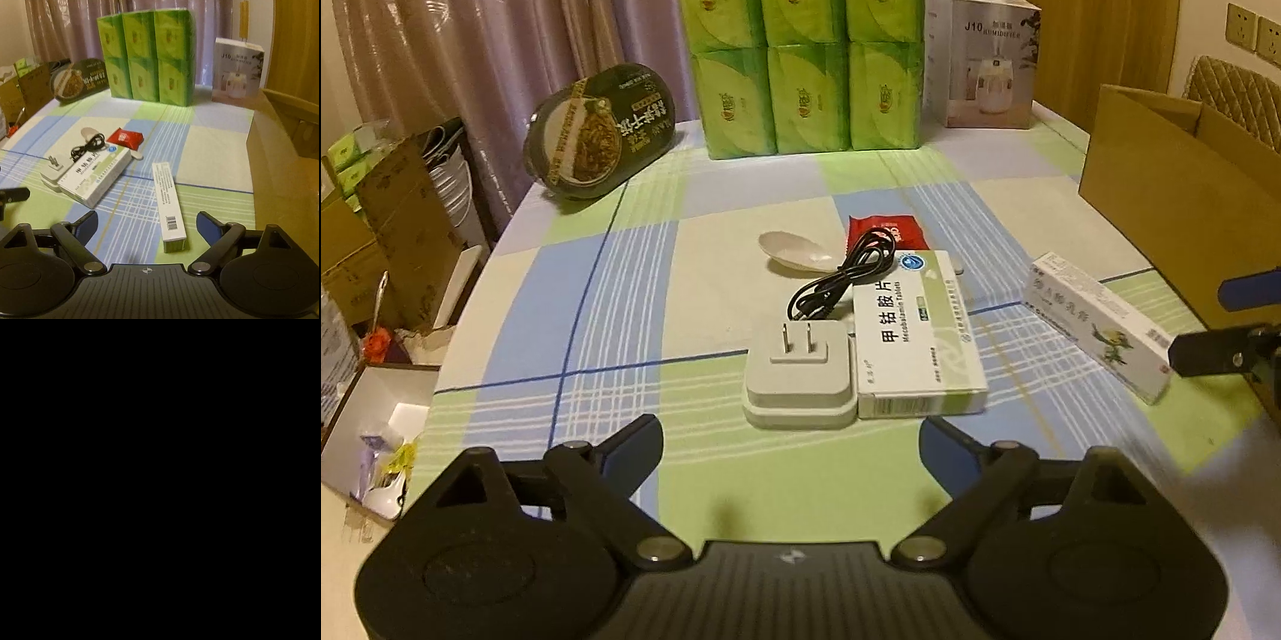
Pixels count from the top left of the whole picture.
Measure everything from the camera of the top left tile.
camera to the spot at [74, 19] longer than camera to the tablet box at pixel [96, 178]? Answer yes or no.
yes
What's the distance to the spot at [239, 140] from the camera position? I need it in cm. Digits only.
37.0
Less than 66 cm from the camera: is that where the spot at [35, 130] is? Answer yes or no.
yes
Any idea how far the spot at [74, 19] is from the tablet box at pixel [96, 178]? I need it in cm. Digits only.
161.1
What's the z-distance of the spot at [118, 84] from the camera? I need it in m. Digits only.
0.504
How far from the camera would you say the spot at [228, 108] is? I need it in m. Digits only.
0.472
